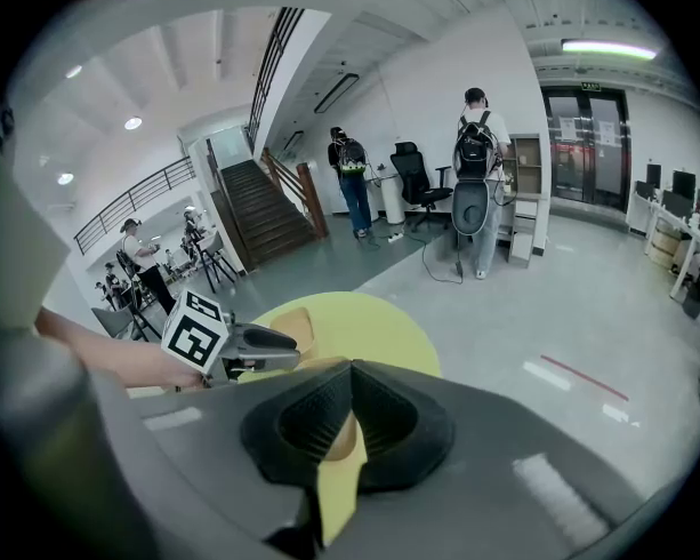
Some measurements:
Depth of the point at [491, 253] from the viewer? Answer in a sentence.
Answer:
It's 4.3 ft away.
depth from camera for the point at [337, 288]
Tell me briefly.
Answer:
About 4.7 ft.
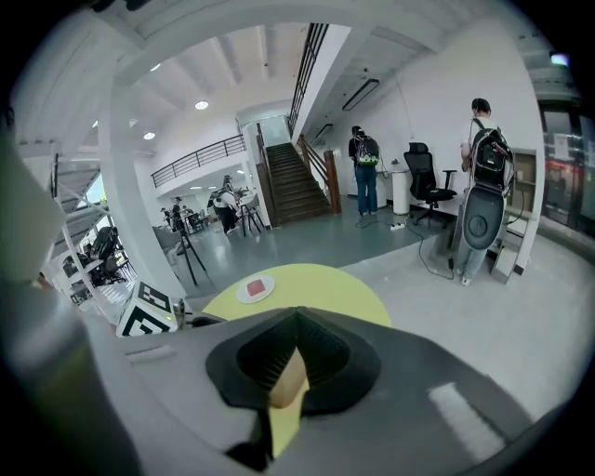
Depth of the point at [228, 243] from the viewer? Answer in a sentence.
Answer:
It's 8.4 ft away.
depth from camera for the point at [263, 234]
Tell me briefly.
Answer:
About 8.5 ft.
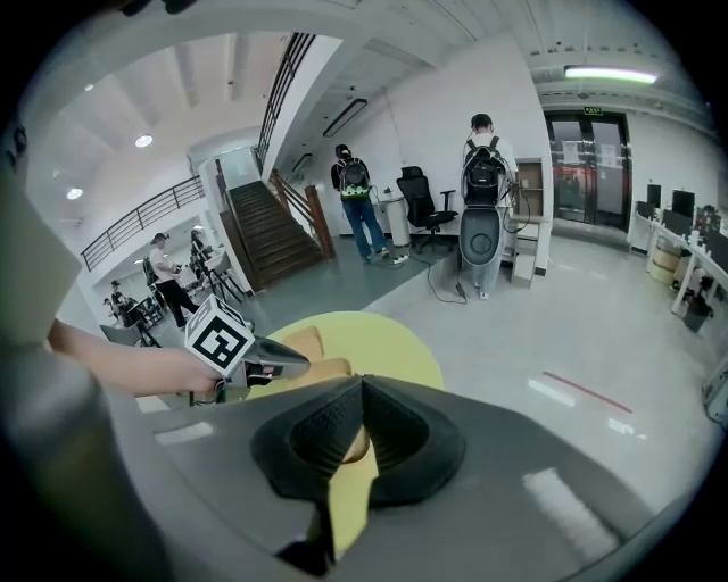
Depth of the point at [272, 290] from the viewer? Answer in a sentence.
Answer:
It's 7.5 ft away.
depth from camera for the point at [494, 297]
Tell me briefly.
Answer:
About 4.9 ft.
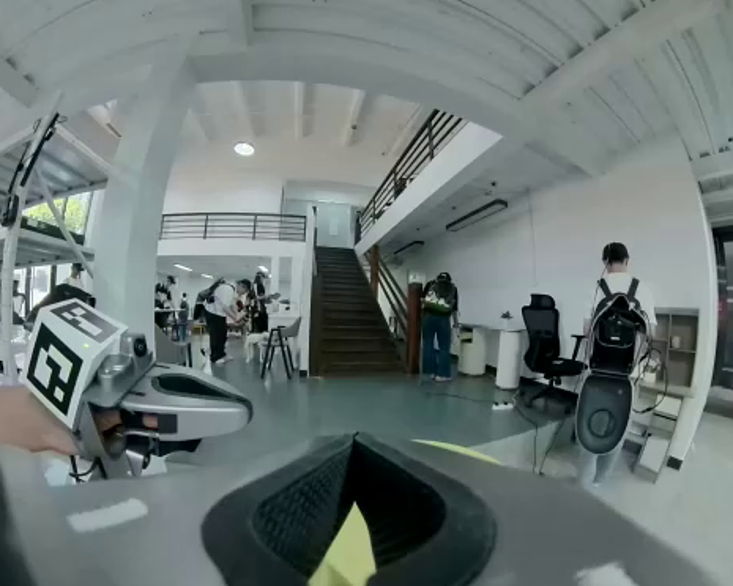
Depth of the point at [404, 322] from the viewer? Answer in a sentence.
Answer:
It's 12.1 ft away.
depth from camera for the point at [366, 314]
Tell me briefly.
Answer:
About 13.9 ft.
